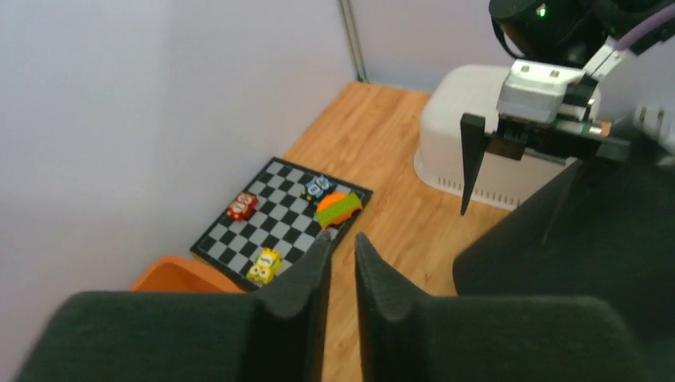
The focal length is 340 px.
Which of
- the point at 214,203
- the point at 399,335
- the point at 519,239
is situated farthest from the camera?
the point at 214,203

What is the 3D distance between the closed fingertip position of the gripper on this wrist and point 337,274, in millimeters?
553

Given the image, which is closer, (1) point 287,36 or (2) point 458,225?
(2) point 458,225

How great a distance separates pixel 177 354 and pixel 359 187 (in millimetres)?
757

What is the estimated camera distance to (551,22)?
0.287 metres

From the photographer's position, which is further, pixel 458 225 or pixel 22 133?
pixel 458 225

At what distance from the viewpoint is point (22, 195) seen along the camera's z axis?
1.686 ft

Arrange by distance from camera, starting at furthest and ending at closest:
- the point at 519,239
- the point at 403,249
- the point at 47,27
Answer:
the point at 403,249
the point at 47,27
the point at 519,239

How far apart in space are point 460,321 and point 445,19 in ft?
3.149

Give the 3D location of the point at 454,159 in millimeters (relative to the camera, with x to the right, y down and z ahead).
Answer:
(222, -70, 689)

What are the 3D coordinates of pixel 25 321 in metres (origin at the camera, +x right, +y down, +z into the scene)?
(-0.529, 0.210, 0.565)

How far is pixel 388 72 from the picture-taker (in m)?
1.070

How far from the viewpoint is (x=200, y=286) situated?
0.679 m

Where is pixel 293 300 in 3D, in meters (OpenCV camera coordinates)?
(-0.011, 0.024, 0.076)

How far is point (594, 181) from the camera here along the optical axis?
0.293 meters

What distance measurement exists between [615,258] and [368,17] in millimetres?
872

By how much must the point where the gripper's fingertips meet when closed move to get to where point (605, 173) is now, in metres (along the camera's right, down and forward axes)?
(0.218, -0.036, 0.132)

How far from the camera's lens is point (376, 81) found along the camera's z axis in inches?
44.31

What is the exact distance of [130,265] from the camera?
68.8 cm

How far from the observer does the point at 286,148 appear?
0.964 meters

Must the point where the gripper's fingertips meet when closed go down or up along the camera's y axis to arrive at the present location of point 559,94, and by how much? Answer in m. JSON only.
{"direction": "up", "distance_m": 0.088}

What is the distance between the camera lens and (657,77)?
702 mm

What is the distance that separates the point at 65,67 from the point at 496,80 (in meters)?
0.759

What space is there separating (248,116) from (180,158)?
195 mm

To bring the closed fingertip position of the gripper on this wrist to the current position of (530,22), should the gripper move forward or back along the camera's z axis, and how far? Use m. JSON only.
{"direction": "forward", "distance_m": 0.139}

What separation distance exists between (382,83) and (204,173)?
64.3cm

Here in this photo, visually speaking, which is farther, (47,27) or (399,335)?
(47,27)
